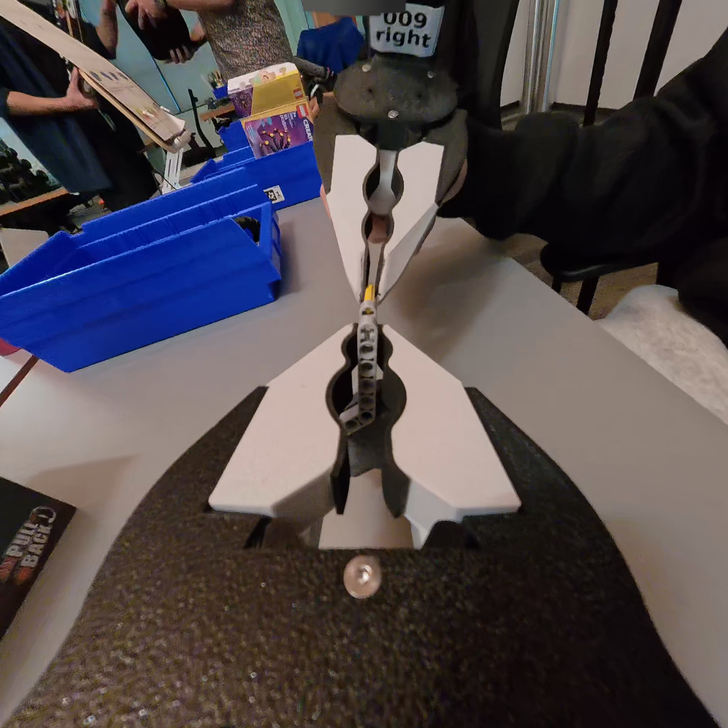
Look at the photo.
> Range to the grey Technic beam seen at <367, 371>?
(A) 5.2 inches (B) 11.2 inches
A
> Range to the black chair seen at <598, 266>?
(A) 12.9 inches (B) 25.0 inches
A
> Range to the dark booklet seen at <20, 554>?
(A) 5.3 inches (B) 11.4 inches (C) 16.9 inches (D) 7.8 inches
D
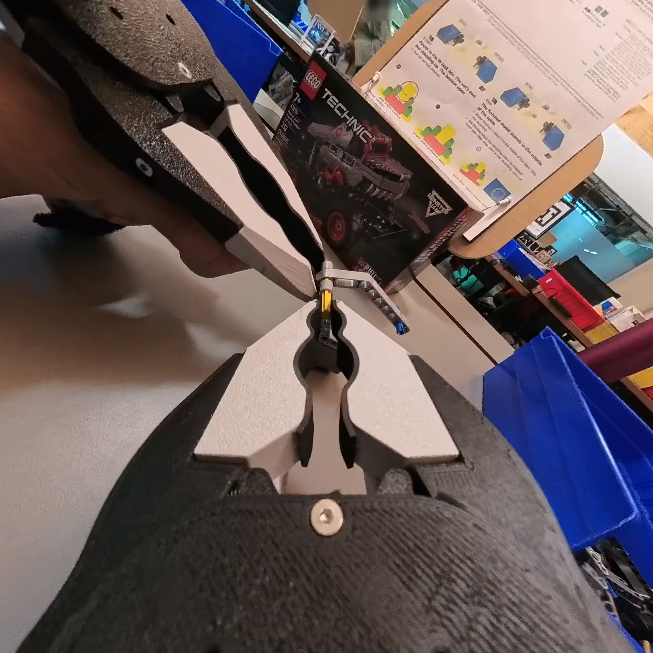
> Range to the instruction sheet seen at <495, 88>?
(A) 7.8 inches (B) 15.1 inches
B
> Range to the surface at <48, 357>?
(A) 4.8 inches (B) 3.3 inches
A
> Range to the surface at <355, 379>?
(A) 3.3 inches (B) 2.2 inches
A
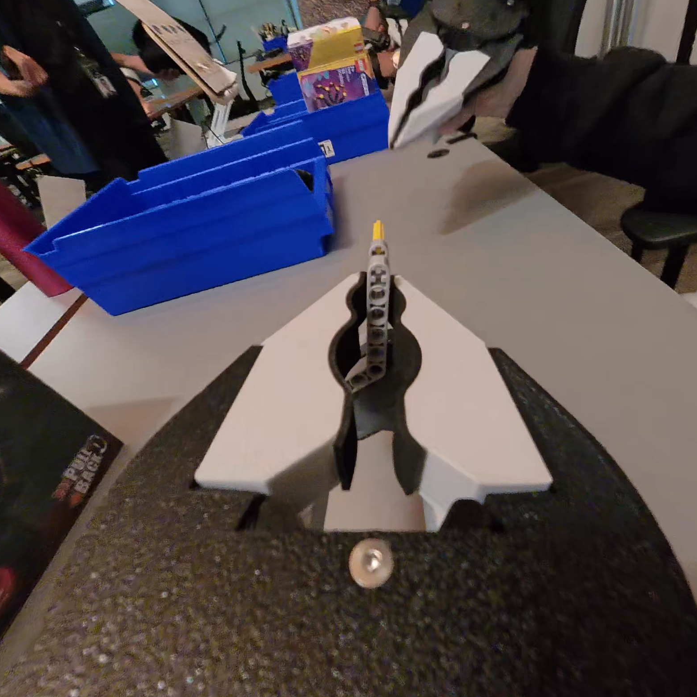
> Range to the grey table seen at <548, 306>?
(A) 9.8 inches (B) 1.3 inches (C) 2.6 inches (D) 5.0 inches
A
> Range to the grey holed Lego beam seen at <377, 308>?
(A) 3.1 inches (B) 4.8 inches (C) 1.3 inches (D) 2.0 inches
B
> Range to the short yellow axle seen at <377, 229>?
(A) 5.9 inches (B) 9.8 inches
A
